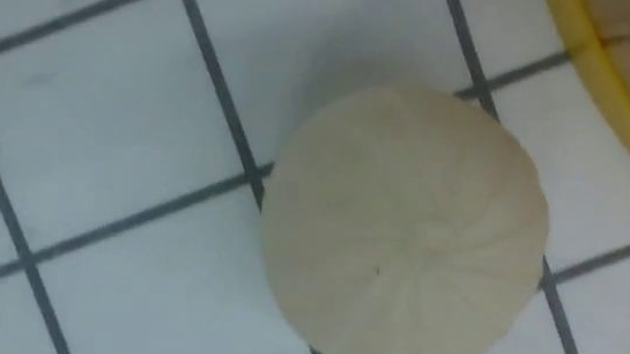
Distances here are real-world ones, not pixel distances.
Euclidean point [259, 182]–point [241, 116]: 1.4 centimeters.
depth reading for point [333, 72]: 20.9 centimeters.
camera-to-point [619, 145] distance: 21.5 centimeters.
estimated depth of point [227, 324]: 20.9 centimeters.
range to point [0, 112]: 20.2 centimeters.
